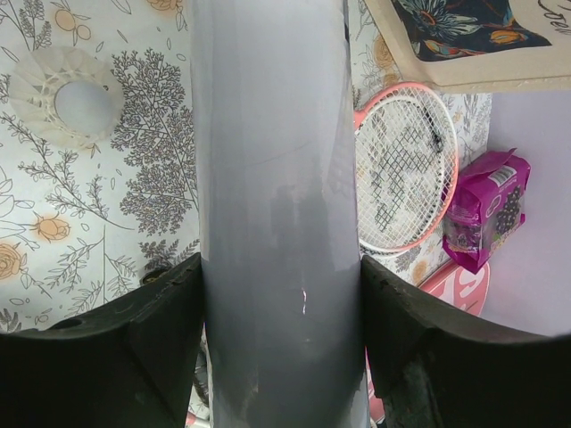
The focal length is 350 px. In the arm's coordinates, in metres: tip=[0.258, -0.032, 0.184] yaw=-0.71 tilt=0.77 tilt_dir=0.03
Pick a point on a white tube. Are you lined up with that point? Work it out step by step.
White tube: pixel (272, 76)
Where the gripper would land, going straight down: (282, 262)
Error right in the image ≈ -0.014 m
Error up in the image ≈ 0.073 m
Image right, in the arm's axes = (cos(yaw), sin(yaw)) = (cos(-0.71), sin(-0.71)) = (0.758, -0.652)
Image up, in the arm's axes = (-sin(yaw), cos(yaw)) = (0.652, 0.758)
Move = error right · image right + error up · image up = -0.014 · (0.758, -0.652) + 0.073 · (0.652, 0.758) = (0.037, 0.064) m
Target = tip + move = (0.258, -0.032) + (0.037, 0.064) = (0.295, 0.032) m
Length of the move = √(0.037² + 0.064²) = 0.074 m
Lined up (within 0.02 m)? 0.074 ≥ 0.02, so no
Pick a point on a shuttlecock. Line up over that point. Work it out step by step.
Shuttlecock: pixel (66, 94)
Where the gripper would land, going straight down: (282, 262)
Error right in the image ≈ -0.060 m
Error up in the image ≈ 0.065 m
Image right, in the arm's axes = (cos(yaw), sin(yaw)) = (cos(-0.71), sin(-0.71)) = (0.758, -0.652)
Image up, in the arm's axes = (-sin(yaw), cos(yaw)) = (0.652, 0.758)
Move = error right · image right + error up · image up = -0.060 · (0.758, -0.652) + 0.065 · (0.652, 0.758) = (-0.003, 0.088) m
Target = tip + move = (0.258, -0.032) + (-0.003, 0.088) = (0.255, 0.056) m
Length of the move = √((-0.003)² + 0.088²) = 0.088 m
Lined up to begin with (within 0.02 m)? 0.088 ≥ 0.02, so no
